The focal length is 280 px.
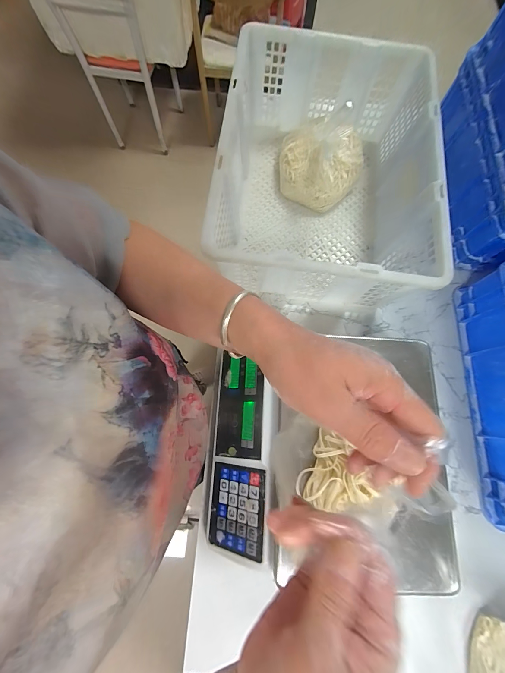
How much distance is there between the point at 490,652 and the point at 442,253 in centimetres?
56.1

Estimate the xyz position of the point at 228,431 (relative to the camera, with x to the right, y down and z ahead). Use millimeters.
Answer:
(-38, 147, 433)

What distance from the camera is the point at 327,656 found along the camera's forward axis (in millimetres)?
128

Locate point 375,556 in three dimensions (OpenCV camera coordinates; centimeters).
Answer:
(6.7, 11.9, 15.2)

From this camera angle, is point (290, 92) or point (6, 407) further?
point (290, 92)

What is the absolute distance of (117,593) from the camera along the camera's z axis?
183 mm

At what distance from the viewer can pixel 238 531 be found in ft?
1.260

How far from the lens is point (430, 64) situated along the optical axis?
489 millimetres

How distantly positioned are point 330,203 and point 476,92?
13.10 inches

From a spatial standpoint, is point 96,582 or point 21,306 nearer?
point 21,306

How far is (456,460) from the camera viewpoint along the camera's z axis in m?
0.474

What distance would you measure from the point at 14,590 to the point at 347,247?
618mm

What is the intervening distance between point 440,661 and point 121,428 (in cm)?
59.4

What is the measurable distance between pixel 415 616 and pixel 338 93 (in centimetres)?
96.6

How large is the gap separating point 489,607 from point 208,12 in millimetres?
2251

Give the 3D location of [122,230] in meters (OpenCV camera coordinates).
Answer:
(-0.114, -0.093, 0.245)

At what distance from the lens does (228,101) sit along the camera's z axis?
1.512ft

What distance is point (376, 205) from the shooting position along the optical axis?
59.2 cm

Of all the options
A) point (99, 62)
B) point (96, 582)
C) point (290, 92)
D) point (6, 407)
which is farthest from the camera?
point (99, 62)

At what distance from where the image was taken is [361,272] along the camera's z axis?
0.376 metres

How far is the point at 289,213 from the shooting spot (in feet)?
1.941

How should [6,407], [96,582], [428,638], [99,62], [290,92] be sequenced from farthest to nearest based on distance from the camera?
1. [99,62]
2. [290,92]
3. [428,638]
4. [96,582]
5. [6,407]

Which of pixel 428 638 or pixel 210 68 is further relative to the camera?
pixel 210 68
